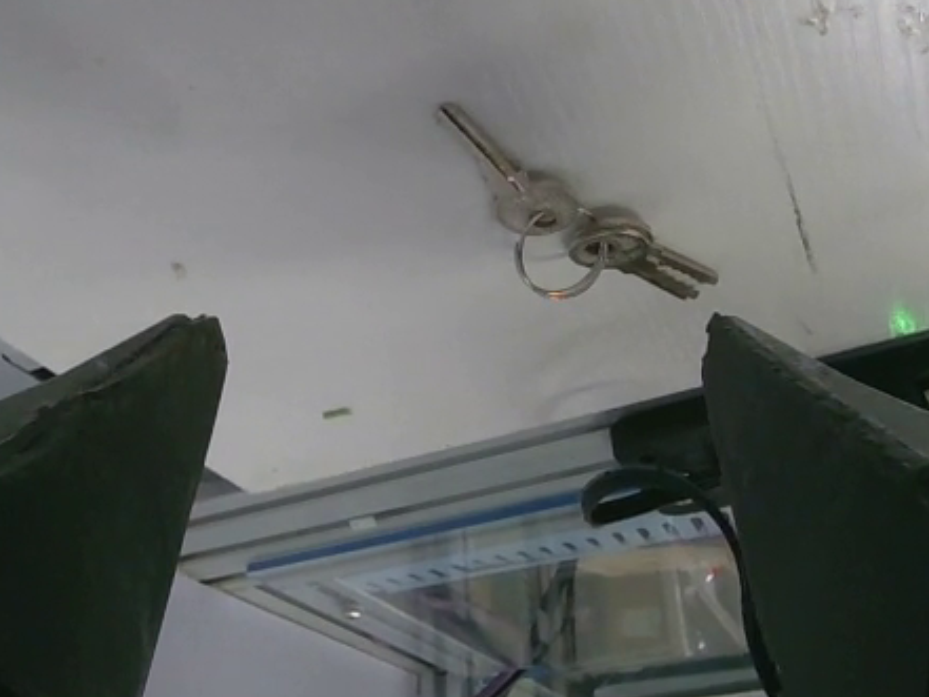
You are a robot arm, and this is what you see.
[INFO] the small silver key @ (633,249) lateral side vs the fingertips: right
[INFO] the small silver key @ (633,249) ahead of fingertips along the approach axis (centimeters): 4.4
